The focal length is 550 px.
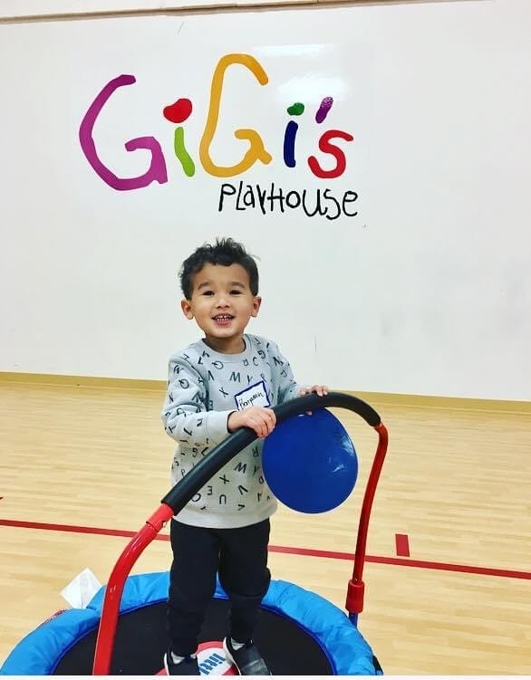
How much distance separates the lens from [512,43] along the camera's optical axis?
3850 millimetres

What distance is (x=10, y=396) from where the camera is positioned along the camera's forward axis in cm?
441

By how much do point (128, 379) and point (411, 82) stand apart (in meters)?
3.18

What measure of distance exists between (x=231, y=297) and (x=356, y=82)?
3420mm

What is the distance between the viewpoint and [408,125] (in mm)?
4039

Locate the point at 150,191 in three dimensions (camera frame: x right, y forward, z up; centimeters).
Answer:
(-91, 441, 118)

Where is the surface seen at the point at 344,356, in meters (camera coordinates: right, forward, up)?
(0.62, 4.32, -0.13)

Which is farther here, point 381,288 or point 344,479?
point 381,288

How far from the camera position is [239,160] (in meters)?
4.24

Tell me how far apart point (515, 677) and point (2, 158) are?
4.97 meters

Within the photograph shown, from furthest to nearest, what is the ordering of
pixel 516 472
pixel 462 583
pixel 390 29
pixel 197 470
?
pixel 390 29 > pixel 516 472 > pixel 462 583 > pixel 197 470

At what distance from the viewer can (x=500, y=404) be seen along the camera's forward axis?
418 cm

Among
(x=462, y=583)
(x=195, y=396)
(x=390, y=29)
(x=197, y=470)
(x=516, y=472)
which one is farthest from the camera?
(x=390, y=29)

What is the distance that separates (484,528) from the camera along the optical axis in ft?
7.74

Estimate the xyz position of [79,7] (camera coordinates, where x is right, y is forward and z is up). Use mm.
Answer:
(-1448, 4312, 2585)

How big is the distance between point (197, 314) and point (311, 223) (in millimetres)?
3130

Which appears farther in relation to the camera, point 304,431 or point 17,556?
point 17,556

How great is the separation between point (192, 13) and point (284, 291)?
221 cm

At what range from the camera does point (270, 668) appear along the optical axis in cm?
142

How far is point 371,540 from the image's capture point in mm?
2248

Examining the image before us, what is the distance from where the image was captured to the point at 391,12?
396cm

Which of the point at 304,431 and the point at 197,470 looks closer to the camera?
the point at 197,470

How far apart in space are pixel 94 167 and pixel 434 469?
3.44 metres
